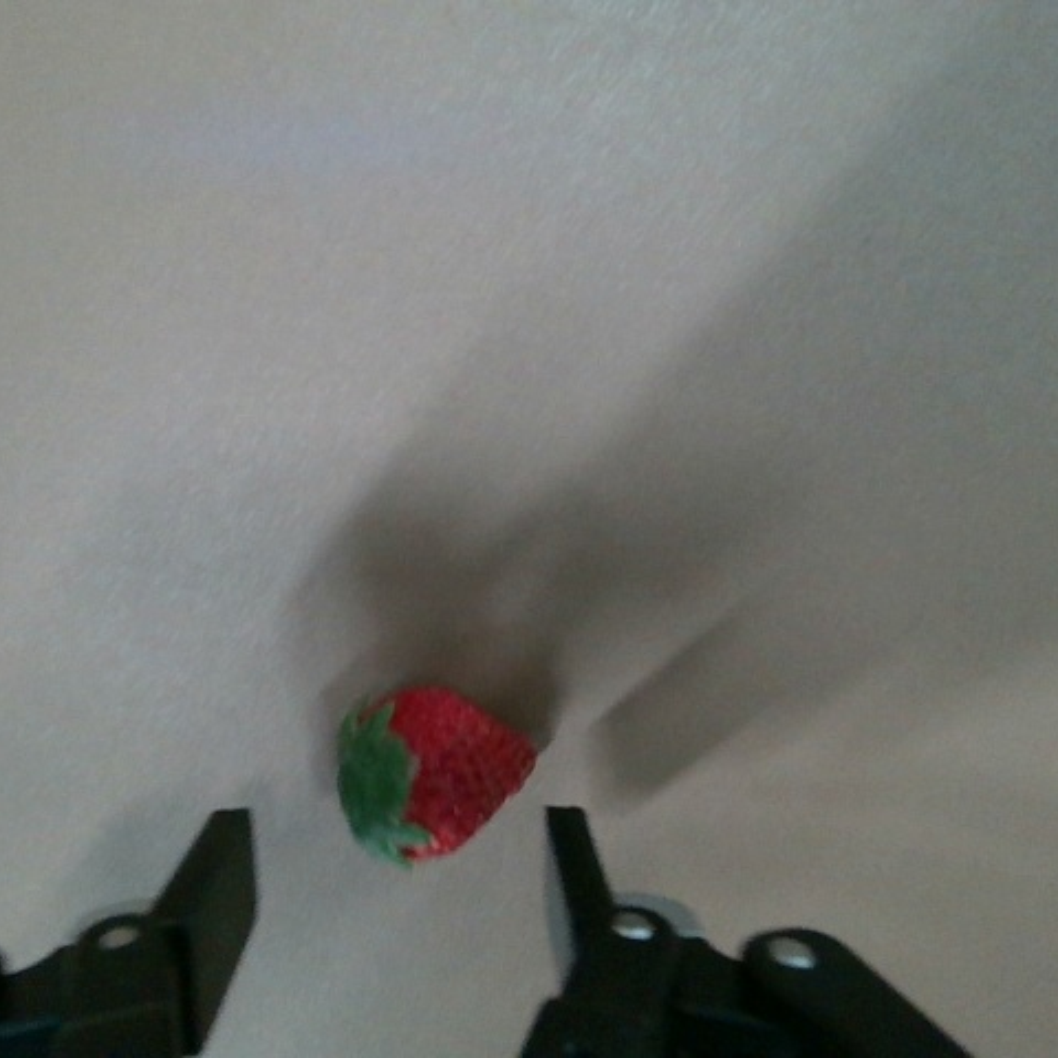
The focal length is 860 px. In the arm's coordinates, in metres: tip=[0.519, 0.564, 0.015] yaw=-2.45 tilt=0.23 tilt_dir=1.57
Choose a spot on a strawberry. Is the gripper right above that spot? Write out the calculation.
Strawberry: at (433, 774)
Going straight down, the gripper lands at: (399, 842)
Offset right in the picture ≈ 0.009 m
Offset up in the picture ≈ 0.022 m
Picture right, in the arm's axes = (cos(yaw), sin(yaw)) = (cos(-2.45), sin(-2.45)) = (-0.770, -0.638)
Picture up, in the arm's axes = (-sin(yaw), cos(yaw)) = (0.638, -0.770)
Move = offset right · picture right + offset up · picture up = 0.009 · (-0.770, -0.638) + 0.022 · (0.638, -0.770) = (0.007, -0.023) m
New position = tip + move = (0.519, 0.564) + (0.007, -0.023) = (0.526, 0.541) m
Length of the move = √(0.007² + (-0.023)²) = 0.024 m
Lined up (within 0.02 m)? 0.024 ≥ 0.02, so no
